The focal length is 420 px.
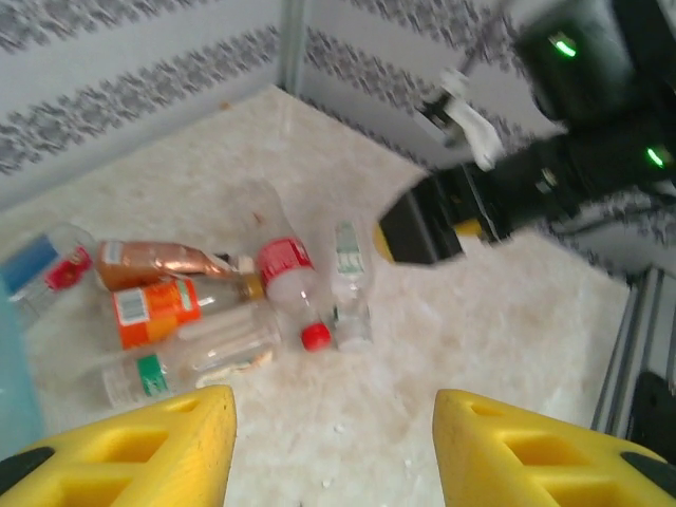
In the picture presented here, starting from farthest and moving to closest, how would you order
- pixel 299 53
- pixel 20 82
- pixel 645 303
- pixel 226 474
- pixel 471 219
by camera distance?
pixel 299 53 → pixel 645 303 → pixel 20 82 → pixel 471 219 → pixel 226 474

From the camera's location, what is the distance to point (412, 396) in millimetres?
445

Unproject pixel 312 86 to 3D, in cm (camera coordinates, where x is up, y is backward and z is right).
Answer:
(34.5, -83.7, -3.8)

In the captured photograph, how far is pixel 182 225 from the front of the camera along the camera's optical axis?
548mm

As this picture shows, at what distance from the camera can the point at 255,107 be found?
29.65 inches

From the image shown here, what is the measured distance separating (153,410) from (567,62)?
0.834 ft

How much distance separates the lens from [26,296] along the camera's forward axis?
16.10 inches

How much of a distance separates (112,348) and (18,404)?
0.290ft

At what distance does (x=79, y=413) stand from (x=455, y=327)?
1.350 feet

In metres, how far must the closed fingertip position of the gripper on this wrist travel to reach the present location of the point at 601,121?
0.24

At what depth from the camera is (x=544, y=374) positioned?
48.7cm

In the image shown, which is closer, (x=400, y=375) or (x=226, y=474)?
(x=226, y=474)

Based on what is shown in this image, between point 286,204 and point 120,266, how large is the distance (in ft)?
0.82

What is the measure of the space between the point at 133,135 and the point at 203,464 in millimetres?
664

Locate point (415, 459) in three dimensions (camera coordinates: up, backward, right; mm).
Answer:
(-198, -403, 83)

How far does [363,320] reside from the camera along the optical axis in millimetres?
455

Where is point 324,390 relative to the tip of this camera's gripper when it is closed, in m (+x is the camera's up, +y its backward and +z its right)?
(-0.105, -0.341, -0.007)

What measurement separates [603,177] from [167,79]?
1.983ft

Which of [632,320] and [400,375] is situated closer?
[400,375]

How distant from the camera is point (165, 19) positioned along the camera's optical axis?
22.57 inches

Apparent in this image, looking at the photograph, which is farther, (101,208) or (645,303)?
(645,303)

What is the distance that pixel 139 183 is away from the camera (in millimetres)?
585

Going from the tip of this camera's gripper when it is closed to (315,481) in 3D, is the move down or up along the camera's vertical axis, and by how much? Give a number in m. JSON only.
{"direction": "down", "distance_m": 0.171}

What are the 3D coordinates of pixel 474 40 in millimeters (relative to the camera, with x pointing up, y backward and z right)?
(321, -611, 213)

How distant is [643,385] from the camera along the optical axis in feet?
1.62

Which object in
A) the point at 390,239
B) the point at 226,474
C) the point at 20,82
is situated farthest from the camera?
the point at 20,82

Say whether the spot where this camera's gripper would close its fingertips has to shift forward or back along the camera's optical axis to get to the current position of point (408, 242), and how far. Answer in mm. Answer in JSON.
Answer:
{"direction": "forward", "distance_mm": 206}
